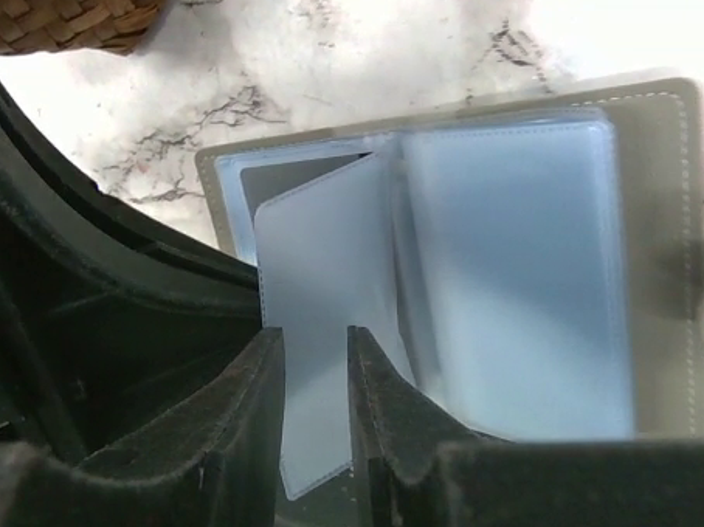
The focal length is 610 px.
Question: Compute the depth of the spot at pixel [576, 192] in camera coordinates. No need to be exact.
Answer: 14 cm

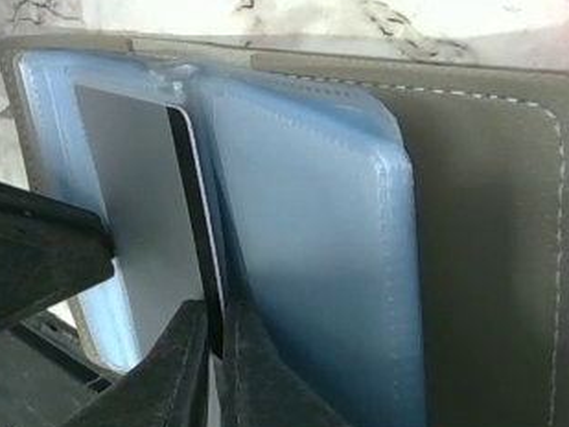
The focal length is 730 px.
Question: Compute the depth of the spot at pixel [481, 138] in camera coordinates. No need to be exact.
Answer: 10 cm

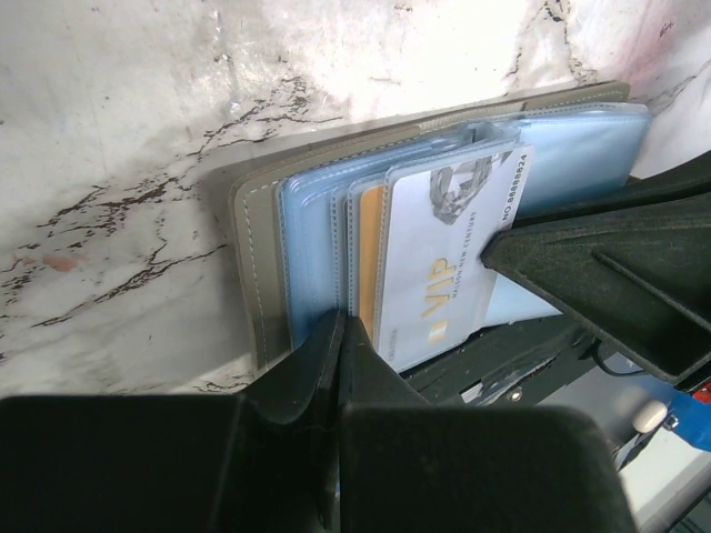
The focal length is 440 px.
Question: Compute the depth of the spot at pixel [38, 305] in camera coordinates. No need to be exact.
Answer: 10 cm

